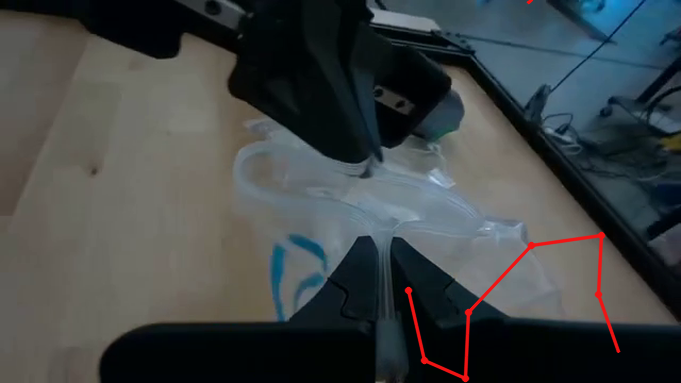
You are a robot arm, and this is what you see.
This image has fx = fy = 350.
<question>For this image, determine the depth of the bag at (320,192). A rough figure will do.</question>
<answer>12 in</answer>
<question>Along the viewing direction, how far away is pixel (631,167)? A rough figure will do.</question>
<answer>77 in</answer>
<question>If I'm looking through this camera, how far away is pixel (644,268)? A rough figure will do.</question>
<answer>13 in</answer>
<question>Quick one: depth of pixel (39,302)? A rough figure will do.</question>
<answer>8 in</answer>
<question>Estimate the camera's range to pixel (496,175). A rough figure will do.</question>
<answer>15 in</answer>
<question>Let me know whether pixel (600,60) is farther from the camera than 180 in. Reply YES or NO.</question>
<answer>NO</answer>
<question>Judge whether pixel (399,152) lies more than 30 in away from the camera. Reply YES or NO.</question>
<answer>NO</answer>
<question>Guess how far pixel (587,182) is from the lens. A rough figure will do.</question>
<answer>16 in</answer>
